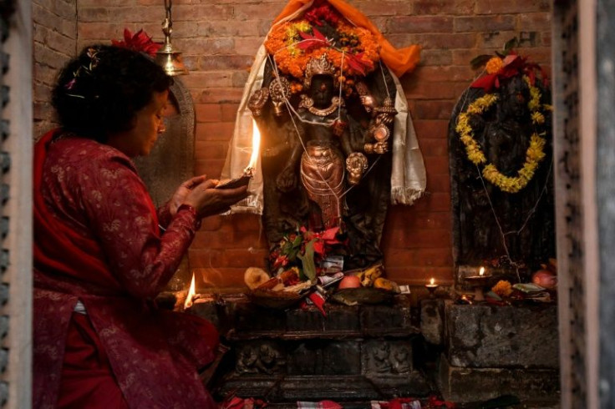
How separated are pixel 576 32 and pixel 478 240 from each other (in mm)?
2784

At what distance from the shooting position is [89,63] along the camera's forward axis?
8.29ft

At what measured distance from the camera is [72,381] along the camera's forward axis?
2.28 meters

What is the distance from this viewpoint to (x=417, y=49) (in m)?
4.50

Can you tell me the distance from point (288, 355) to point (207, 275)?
1.10 m

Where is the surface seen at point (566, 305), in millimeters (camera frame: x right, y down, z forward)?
(701, 272, 1788)

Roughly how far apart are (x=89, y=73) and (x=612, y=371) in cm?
202

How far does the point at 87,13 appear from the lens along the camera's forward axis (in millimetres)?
4738

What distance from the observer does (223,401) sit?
3.71m

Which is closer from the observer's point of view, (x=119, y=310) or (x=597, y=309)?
(x=597, y=309)

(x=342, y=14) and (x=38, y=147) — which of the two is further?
(x=342, y=14)

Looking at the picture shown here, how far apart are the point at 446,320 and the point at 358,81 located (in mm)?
1639

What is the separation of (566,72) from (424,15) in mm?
2966

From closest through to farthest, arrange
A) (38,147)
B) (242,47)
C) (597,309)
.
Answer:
(597,309) < (38,147) < (242,47)

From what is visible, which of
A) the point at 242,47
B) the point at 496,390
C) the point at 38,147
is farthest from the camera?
the point at 242,47

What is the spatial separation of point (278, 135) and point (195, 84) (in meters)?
0.78

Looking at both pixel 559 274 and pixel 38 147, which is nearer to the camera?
pixel 559 274

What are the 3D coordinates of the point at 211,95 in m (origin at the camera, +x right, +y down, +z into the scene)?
(-0.68, -0.77, 4.70)

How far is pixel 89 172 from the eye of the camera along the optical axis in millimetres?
2293

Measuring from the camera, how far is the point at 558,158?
1.82 m

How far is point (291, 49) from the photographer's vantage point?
429 centimetres

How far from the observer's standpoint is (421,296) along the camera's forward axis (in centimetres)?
458

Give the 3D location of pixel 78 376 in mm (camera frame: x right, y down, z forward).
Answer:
(-796, 598, 2307)
